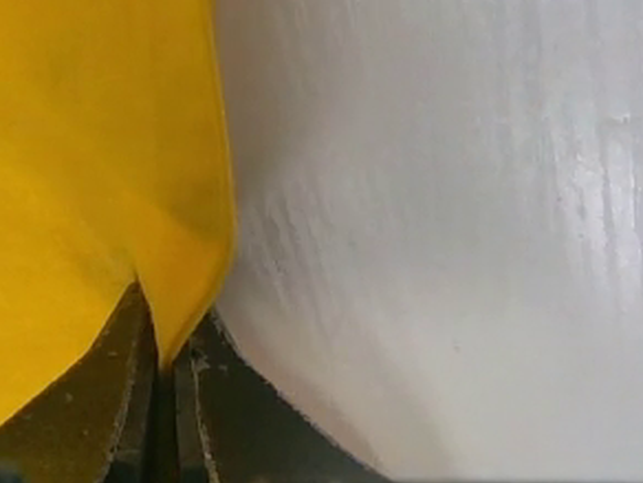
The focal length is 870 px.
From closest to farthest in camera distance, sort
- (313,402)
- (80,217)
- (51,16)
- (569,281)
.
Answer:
(51,16) < (80,217) < (569,281) < (313,402)

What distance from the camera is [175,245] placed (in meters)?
0.13

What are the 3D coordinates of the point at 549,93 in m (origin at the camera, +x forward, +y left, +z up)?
(0.125, -0.031, 0.021)

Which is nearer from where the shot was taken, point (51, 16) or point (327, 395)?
point (51, 16)

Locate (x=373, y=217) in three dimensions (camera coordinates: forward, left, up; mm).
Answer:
(139, -8, 4)

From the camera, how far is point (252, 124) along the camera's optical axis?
126 mm

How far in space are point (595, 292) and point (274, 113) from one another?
2.53 inches

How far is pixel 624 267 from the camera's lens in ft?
0.49

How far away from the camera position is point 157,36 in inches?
4.39

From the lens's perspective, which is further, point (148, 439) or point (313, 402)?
point (313, 402)

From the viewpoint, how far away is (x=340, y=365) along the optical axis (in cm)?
16.4

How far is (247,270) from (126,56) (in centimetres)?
4.7

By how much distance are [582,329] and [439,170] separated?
0.04 meters

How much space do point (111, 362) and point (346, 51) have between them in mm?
52

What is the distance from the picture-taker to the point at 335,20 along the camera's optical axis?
0.12 m

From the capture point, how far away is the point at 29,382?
0.15m

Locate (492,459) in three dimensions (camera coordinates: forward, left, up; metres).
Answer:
(0.184, -0.034, -0.044)

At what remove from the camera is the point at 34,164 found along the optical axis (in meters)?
0.12

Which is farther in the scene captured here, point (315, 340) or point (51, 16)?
point (315, 340)

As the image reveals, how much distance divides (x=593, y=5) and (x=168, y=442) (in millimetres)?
77

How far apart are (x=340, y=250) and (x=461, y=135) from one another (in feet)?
0.09

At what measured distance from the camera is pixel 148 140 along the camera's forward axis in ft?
0.40

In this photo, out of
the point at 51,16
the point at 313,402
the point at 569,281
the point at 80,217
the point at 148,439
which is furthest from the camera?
the point at 313,402
